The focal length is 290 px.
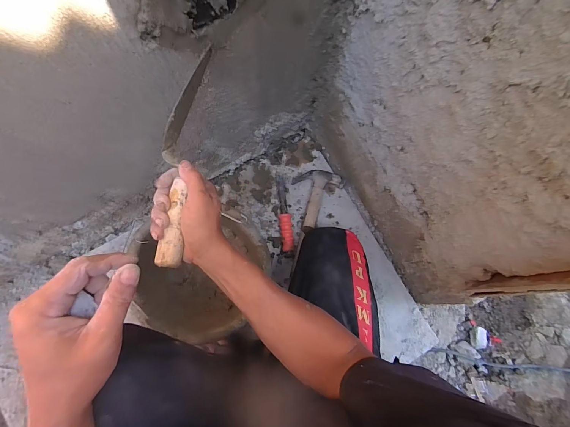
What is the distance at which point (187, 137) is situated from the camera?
56.0 cm

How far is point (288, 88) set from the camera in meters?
0.600

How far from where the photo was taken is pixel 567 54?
251mm

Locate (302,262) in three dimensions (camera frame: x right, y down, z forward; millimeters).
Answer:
(34, 97, 575)

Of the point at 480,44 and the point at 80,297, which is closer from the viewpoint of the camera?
the point at 80,297

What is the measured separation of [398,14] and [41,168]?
1.825ft

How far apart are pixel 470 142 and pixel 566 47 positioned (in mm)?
139

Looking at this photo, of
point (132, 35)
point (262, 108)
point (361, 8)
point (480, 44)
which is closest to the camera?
point (480, 44)

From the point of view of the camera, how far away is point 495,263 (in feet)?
1.462

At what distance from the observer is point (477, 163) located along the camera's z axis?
38.5 centimetres

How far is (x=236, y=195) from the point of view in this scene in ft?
2.386

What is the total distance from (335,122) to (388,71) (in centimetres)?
22.3

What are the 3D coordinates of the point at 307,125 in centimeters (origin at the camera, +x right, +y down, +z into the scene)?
(6.0, -23.2, 77.7)

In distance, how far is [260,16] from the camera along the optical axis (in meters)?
0.422

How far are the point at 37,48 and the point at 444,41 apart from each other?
45.1 cm

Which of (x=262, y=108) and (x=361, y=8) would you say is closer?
(x=361, y=8)

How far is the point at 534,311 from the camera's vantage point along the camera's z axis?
33.91 inches

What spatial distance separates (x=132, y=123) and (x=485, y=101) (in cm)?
49.0

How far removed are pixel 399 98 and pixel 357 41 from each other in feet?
0.402

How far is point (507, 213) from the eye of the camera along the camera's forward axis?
14.79 inches

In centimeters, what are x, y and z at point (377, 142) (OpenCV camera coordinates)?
(18.0, -13.8, 57.5)

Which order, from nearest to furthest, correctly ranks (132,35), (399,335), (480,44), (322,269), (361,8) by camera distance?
(480,44), (132,35), (361,8), (322,269), (399,335)

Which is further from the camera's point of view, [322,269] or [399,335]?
[399,335]
